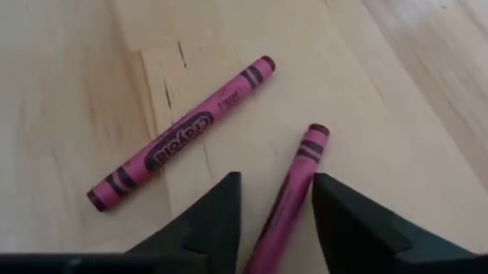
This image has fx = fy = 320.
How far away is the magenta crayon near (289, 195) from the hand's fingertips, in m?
The separation between the fingertips and the magenta crayon near (289, 195) measures 0.008 metres.
